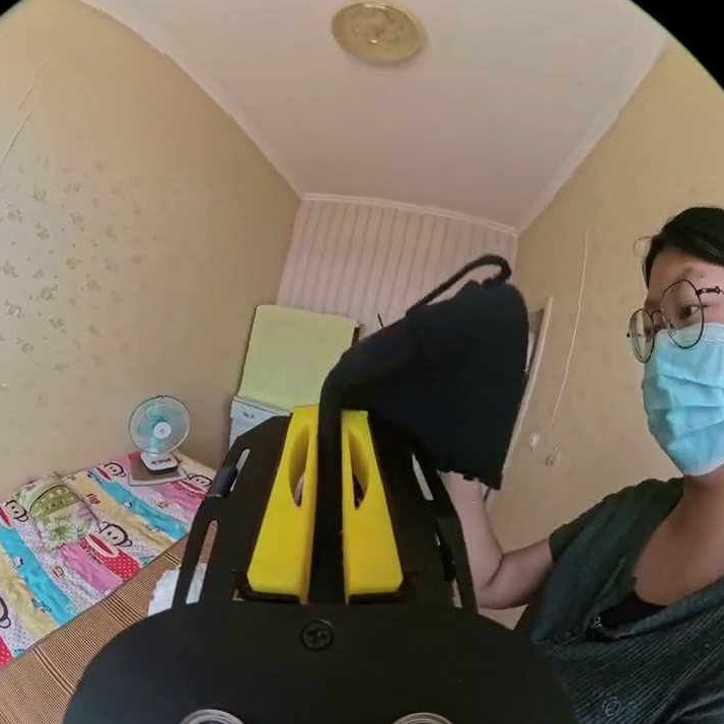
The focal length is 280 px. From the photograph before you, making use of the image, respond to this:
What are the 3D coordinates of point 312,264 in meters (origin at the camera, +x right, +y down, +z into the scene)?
(-0.527, -1.110, 3.110)

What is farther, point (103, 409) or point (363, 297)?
point (363, 297)

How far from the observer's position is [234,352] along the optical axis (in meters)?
2.61

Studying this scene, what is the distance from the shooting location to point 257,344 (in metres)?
2.95

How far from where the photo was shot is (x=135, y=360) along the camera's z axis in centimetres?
155.8

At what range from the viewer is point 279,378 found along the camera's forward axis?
9.555 ft

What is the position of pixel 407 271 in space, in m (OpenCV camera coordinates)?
(0.488, -0.975, 3.003)

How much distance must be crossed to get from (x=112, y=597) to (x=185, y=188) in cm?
238.9

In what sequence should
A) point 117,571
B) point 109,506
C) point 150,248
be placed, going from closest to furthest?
point 117,571
point 109,506
point 150,248

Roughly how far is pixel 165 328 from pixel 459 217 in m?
3.04

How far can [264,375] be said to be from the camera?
115.61 inches

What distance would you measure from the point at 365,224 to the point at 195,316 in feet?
6.68

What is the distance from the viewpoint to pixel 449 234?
292.8 cm

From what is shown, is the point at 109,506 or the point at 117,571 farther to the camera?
the point at 109,506

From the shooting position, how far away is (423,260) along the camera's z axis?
297.5 centimetres

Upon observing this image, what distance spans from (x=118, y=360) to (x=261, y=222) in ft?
5.72

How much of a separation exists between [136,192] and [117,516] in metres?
1.91

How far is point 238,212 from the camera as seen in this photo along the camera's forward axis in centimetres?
211.5

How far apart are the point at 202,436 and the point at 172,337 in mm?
1083

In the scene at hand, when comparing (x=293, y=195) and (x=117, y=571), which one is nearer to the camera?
(x=117, y=571)

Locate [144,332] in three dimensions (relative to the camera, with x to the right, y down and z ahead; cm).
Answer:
(-145.4, -26.6, 158.4)

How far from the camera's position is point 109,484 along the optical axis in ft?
4.00

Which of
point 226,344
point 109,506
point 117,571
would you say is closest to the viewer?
point 117,571
